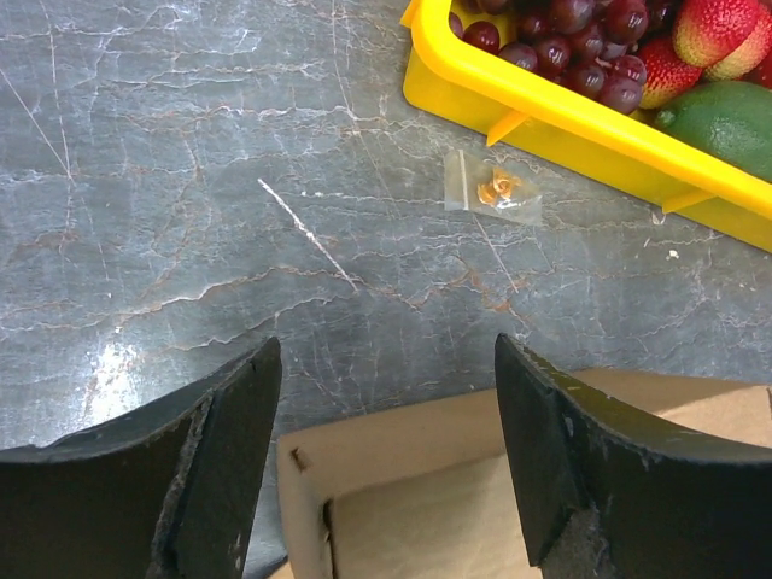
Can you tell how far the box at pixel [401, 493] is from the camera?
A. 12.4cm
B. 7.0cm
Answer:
A
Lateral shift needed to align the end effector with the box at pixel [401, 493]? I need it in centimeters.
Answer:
0.4cm right.
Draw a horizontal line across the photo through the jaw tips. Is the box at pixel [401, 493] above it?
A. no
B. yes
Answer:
A
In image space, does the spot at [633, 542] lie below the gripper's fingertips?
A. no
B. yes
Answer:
B
